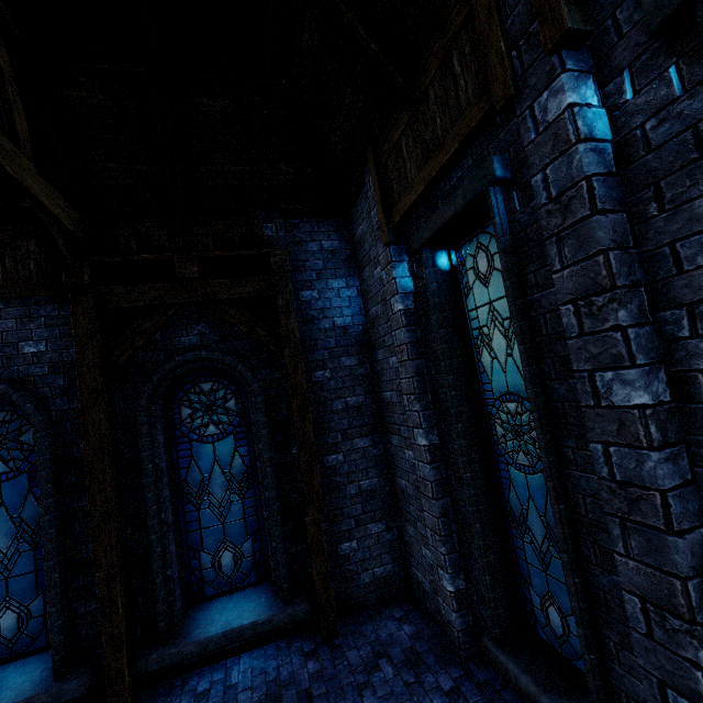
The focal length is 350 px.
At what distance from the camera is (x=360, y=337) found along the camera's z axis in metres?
6.66

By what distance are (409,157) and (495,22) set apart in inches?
67.0

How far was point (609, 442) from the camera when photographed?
7.55 feet

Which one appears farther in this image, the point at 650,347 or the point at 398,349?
the point at 398,349

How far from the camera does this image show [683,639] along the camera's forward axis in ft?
6.64

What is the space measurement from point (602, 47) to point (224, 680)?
793 cm

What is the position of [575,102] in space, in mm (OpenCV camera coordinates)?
(1436, -1598, 2258)

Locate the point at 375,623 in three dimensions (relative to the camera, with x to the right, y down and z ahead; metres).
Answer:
(0.38, 4.36, 5.64)

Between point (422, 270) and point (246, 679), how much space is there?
6.21 meters

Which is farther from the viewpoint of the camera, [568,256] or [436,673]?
[436,673]

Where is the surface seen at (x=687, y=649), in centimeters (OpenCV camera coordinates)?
(192, 171, 201)

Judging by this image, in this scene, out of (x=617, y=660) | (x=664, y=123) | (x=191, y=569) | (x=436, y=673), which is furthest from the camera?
(x=191, y=569)

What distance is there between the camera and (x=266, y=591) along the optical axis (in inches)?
229

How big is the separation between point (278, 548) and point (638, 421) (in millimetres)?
5205

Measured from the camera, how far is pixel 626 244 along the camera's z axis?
7.23ft

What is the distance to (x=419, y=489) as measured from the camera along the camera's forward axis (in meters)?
5.39

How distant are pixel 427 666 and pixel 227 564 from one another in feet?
11.1

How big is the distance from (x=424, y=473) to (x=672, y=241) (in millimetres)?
3865

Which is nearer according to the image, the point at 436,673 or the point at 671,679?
the point at 671,679

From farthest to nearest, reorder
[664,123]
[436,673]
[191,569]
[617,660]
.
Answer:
1. [191,569]
2. [436,673]
3. [617,660]
4. [664,123]

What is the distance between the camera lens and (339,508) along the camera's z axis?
6133 millimetres

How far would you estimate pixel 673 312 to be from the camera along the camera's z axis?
2096mm

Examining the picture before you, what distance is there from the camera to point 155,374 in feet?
17.8
